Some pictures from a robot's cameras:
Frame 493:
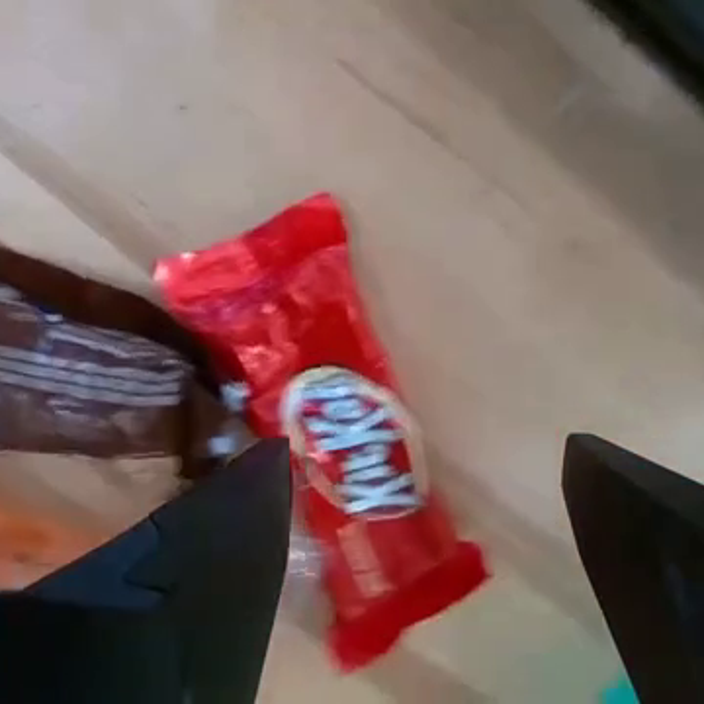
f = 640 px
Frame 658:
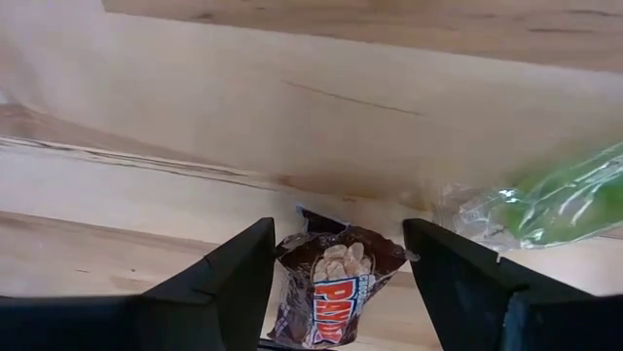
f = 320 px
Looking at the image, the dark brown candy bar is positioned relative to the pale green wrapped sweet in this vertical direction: down.
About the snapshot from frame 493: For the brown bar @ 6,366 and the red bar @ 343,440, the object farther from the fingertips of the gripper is the brown bar.
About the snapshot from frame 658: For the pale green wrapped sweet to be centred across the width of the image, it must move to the left.
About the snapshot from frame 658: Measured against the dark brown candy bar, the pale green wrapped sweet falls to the right in the image.
